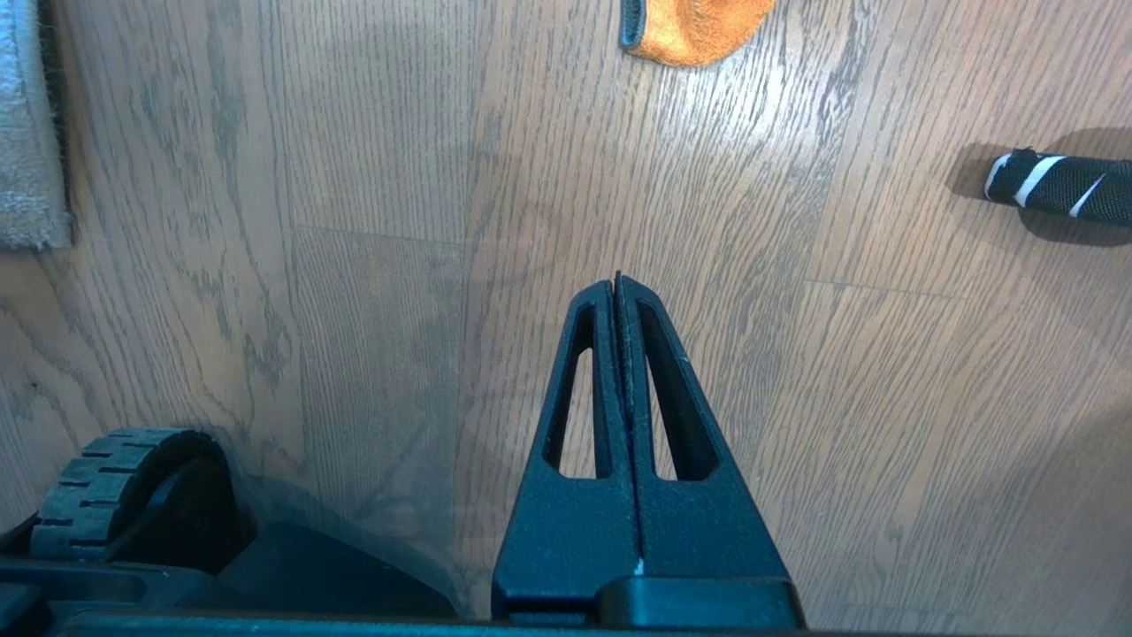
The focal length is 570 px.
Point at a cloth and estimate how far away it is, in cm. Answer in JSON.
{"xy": [694, 31], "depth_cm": 35.0}
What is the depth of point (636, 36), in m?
0.36
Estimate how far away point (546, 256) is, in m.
0.42
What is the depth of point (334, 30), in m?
0.37
